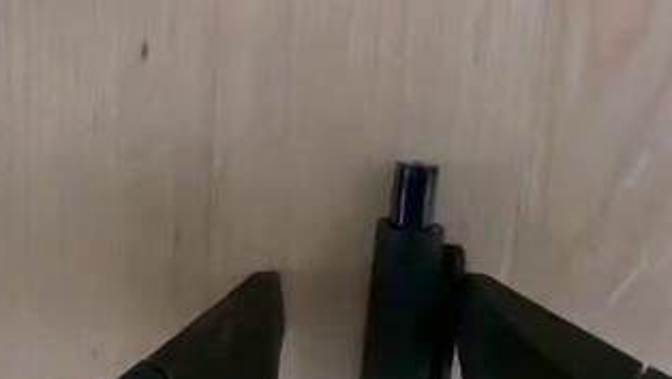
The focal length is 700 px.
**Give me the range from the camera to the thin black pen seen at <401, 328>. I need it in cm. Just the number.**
9.4

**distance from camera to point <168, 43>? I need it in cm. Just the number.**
8.7

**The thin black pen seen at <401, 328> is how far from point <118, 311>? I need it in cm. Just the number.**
3.9

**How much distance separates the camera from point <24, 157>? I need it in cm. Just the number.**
8.9

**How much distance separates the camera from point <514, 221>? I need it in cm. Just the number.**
9.4

